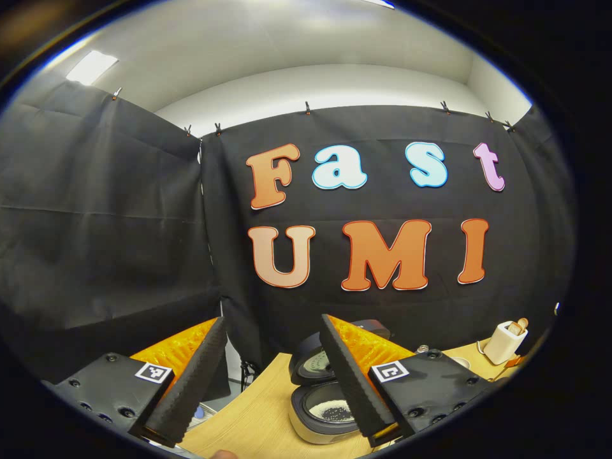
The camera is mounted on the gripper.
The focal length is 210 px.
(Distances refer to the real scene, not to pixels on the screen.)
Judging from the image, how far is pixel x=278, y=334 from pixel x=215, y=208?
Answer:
Roughly 81.5 centimeters.
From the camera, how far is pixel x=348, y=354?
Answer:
The depth is 9.3 centimeters.
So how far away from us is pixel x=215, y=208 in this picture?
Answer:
Its depth is about 98.7 centimeters.
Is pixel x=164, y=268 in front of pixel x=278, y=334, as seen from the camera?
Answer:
yes
